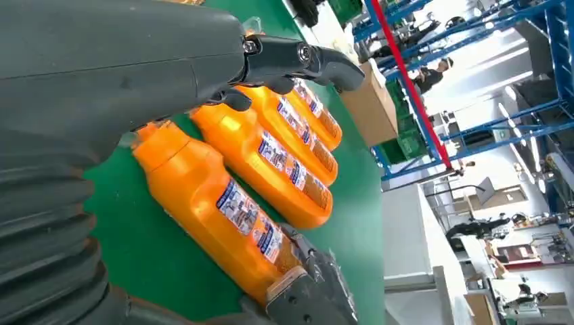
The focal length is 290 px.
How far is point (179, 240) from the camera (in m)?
0.30
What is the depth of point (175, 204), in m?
0.28
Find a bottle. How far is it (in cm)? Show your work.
Position in the image: (258, 158)
Edge pixels: (244, 179), (280, 145)
Size in the image = √((280 − 244)² + (179 − 145)²) = 50 px
Physical size ≈ 6.8 cm
Distance = focal length × physical size ÷ size in the image = 290 × 6.8 ÷ 50 = 39.4 cm
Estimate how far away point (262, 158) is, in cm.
37.6
